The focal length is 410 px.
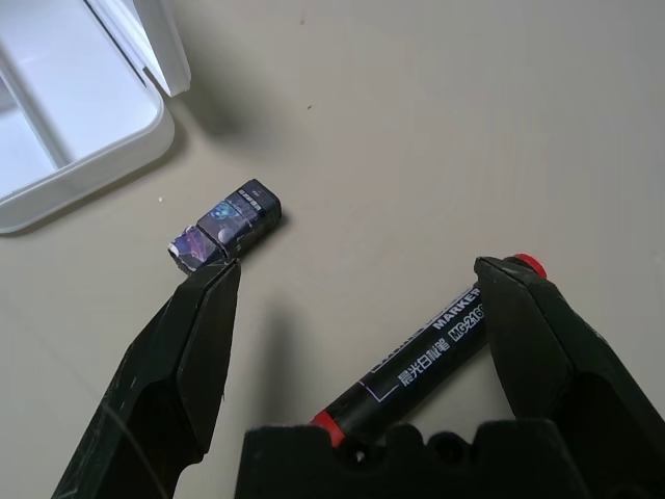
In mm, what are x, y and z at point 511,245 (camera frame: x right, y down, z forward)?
(75, -1, 166)

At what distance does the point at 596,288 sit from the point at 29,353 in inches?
8.32

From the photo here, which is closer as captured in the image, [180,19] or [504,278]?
[504,278]

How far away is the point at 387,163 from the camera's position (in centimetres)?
18.1

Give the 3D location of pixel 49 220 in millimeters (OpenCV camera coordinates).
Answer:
(-112, -11, 163)

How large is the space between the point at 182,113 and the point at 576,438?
0.187m

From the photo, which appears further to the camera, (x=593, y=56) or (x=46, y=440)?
(x=593, y=56)

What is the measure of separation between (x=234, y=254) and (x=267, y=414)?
0.188 ft

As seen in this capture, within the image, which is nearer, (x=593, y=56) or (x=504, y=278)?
(x=504, y=278)

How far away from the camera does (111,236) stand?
16.1 cm

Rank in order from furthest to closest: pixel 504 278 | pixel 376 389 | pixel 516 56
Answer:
pixel 516 56 → pixel 376 389 → pixel 504 278

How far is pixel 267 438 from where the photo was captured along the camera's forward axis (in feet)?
0.200

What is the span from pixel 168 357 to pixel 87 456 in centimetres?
2.1

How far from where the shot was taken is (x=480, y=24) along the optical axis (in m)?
0.220

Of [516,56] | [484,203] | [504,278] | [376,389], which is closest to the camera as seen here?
[504,278]

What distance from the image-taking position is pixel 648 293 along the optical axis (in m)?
0.159

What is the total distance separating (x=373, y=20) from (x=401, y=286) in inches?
5.95

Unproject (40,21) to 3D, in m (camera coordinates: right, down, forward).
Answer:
(-0.142, -0.112, 0.201)

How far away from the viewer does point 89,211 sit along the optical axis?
16.5 cm

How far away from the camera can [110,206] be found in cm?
16.7

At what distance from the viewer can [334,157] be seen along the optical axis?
0.181 meters

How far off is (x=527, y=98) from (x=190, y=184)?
0.540ft

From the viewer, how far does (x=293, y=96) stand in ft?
0.642
